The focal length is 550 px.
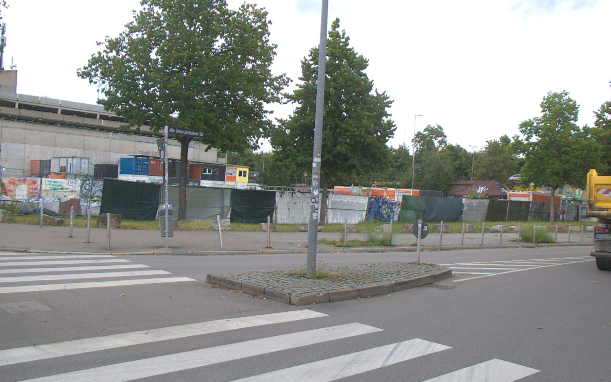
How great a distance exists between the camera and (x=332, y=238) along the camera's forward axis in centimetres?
2198

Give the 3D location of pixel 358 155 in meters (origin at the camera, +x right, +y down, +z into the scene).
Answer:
(2.63, -1.68, 27.43)

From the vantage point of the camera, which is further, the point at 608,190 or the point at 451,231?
the point at 451,231

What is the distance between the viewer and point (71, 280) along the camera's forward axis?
984 cm

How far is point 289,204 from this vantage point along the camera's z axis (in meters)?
31.7

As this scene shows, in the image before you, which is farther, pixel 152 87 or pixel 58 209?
pixel 58 209

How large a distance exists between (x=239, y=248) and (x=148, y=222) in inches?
347

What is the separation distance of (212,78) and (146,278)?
12700 millimetres

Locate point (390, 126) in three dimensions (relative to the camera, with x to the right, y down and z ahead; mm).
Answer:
(4313, -3145, 27943)

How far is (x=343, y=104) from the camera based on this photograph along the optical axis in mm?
27406

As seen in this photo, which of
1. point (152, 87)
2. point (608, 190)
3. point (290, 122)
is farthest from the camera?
point (290, 122)

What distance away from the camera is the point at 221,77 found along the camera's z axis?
21.1 meters

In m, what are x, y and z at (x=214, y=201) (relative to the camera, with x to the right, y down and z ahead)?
(-4.79, 0.53, 28.96)

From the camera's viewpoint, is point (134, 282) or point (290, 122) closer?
point (134, 282)

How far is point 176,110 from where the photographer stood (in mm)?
22392

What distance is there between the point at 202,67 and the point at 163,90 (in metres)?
1.87

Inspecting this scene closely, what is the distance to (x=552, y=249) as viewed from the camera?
23.7 meters

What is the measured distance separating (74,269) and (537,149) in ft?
132

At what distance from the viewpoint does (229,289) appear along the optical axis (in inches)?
373

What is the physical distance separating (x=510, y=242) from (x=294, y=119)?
12809 mm

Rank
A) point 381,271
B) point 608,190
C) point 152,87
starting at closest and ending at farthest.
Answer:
point 381,271 → point 608,190 → point 152,87

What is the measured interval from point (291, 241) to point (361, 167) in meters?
9.89

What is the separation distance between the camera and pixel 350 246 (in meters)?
18.0
